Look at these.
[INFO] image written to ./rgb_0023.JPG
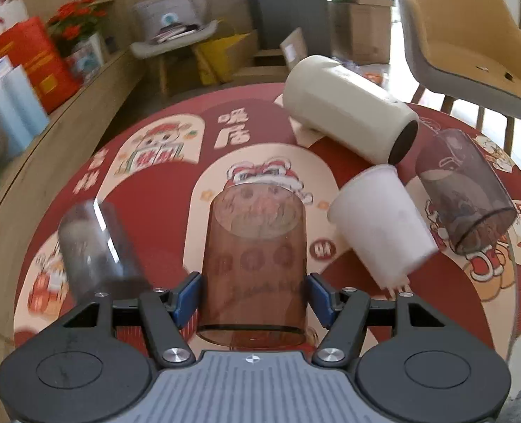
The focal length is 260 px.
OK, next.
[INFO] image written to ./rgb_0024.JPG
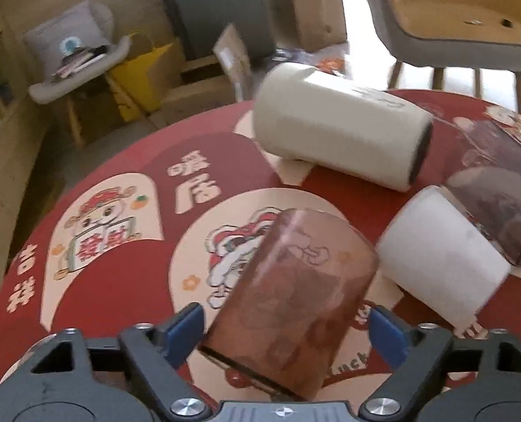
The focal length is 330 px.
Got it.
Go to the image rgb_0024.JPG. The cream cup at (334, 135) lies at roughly 24.1 cm from the camera.
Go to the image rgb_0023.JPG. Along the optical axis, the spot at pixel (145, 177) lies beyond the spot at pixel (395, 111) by 10.4 cm.
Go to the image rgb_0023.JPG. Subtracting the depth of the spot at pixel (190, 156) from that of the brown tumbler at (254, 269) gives -19.8 cm.
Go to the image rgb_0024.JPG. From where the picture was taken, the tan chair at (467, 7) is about 67.6 cm away.
